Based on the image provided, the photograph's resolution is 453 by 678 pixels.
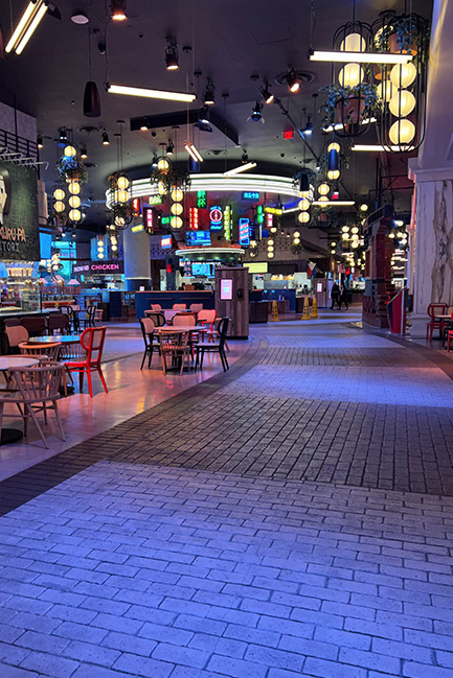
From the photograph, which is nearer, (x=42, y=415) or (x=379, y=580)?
(x=379, y=580)

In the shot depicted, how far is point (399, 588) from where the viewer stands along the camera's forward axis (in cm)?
221

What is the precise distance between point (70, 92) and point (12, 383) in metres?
7.89

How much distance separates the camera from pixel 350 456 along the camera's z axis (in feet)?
13.1

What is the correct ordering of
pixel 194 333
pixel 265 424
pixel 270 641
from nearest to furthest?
pixel 270 641
pixel 265 424
pixel 194 333

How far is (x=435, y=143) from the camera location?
1024 cm

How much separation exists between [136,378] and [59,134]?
9814 millimetres

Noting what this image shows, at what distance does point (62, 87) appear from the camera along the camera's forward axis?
10.6 metres

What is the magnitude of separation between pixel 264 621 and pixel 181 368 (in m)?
6.04

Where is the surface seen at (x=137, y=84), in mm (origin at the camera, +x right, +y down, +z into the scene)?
(-1926, -5524, 10752)

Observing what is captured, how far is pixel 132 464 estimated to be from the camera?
3.85m

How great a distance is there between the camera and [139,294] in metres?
18.6

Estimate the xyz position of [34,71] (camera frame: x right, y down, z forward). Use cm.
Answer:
(-378, -525, 972)

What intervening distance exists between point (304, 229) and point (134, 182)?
14.2 m

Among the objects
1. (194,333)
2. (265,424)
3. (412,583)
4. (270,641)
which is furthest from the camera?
(194,333)

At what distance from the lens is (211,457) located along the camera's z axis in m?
4.00

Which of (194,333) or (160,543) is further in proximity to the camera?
(194,333)

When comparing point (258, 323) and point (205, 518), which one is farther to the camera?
point (258, 323)

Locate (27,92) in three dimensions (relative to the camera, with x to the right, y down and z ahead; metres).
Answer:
(-4.31, -5.35, 10.74)

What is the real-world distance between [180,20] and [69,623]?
8556 mm

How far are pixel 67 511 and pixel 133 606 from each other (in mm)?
1108

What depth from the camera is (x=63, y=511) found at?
3.02 m

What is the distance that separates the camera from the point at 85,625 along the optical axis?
1.96m
